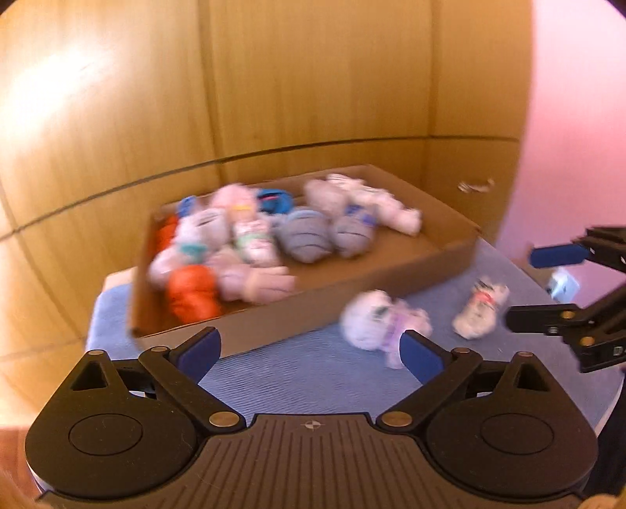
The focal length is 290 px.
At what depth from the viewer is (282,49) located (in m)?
0.289

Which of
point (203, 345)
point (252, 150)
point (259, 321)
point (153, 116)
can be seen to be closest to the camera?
point (203, 345)

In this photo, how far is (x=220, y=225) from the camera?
300mm

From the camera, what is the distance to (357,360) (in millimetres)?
213

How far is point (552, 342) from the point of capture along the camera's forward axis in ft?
0.662

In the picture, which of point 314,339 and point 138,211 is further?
point 138,211

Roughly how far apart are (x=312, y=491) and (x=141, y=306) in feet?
0.698

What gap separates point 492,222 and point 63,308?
3.133 ft

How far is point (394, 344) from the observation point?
0.655 ft

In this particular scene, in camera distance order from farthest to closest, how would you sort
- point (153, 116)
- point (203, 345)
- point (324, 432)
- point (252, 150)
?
point (252, 150)
point (153, 116)
point (203, 345)
point (324, 432)

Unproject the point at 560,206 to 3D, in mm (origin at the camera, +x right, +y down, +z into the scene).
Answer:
(572, -135, 491)

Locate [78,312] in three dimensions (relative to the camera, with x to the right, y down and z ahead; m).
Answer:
(-0.399, 0.080, 0.376)

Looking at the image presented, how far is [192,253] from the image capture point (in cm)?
26.1

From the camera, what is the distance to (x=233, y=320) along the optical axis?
0.638 feet

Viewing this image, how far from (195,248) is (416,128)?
38.2 cm

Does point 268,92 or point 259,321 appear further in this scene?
point 268,92

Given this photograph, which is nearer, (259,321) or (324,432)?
(324,432)

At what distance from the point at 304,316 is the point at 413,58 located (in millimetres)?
406

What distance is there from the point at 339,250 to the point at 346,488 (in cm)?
27.2

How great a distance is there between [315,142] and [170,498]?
0.409 m

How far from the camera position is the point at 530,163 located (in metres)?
0.531

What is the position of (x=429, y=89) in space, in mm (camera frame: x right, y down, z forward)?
(187, -283, 385)

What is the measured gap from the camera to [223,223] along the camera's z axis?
0.991ft
